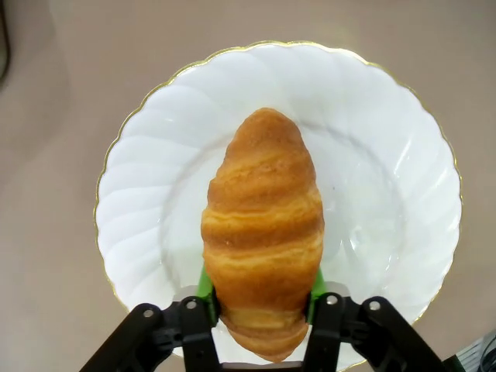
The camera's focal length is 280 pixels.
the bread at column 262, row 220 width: 53 millimeters
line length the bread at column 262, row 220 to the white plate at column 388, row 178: 75 millimeters
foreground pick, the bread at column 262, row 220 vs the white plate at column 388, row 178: The bread
